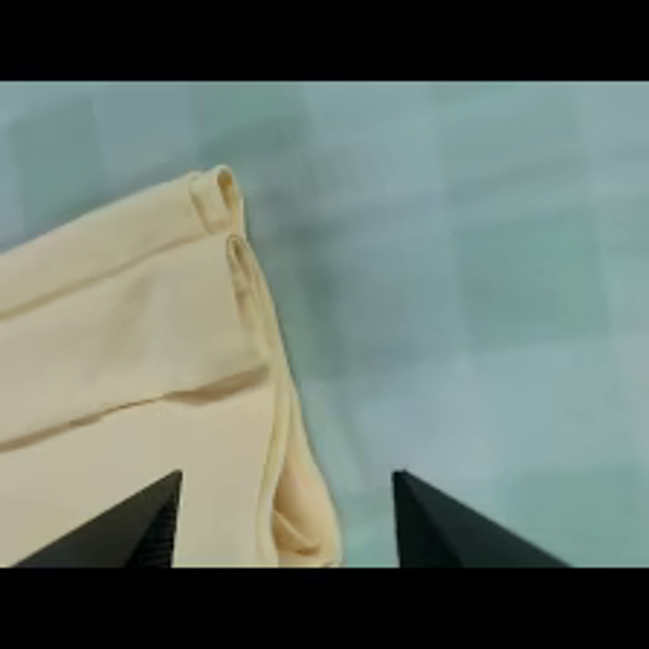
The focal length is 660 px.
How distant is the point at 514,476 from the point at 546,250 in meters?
0.070

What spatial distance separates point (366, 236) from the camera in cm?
21.8

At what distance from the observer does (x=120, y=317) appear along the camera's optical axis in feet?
0.818

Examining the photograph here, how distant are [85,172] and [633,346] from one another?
0.198m

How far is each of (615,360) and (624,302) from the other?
17 mm

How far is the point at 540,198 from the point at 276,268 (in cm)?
8.6

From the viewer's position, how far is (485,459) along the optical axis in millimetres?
209

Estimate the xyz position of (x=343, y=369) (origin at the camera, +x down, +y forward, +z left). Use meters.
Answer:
(0.003, 0.225, -0.021)

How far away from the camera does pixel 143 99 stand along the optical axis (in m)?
0.242

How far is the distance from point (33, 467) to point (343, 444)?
133 millimetres

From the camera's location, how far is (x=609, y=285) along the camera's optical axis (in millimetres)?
194

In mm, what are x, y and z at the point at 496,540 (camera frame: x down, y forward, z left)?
(39, 144, -47)

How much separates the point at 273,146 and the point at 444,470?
4.82 inches

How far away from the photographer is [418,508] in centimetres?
17.0

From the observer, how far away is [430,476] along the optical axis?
0.217 meters

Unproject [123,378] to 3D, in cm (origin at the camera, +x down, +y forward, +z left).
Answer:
(0.7, 25.1, 6.0)

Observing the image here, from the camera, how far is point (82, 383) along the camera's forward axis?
10.17 inches

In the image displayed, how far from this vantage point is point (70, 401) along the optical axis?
260 mm
